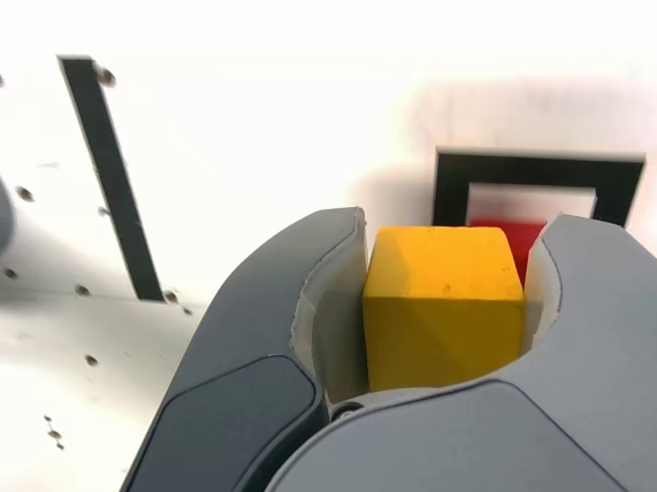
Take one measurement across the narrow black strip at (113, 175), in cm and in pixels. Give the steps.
Real size: about 14.8 cm
Edge pixels: (75, 58), (154, 300)
Size in the image = sqrt((154 - 75)^2 + (300 - 58)^2) = 255 px
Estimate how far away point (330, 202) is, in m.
0.243
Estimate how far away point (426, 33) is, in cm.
19.5
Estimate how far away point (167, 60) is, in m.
0.217
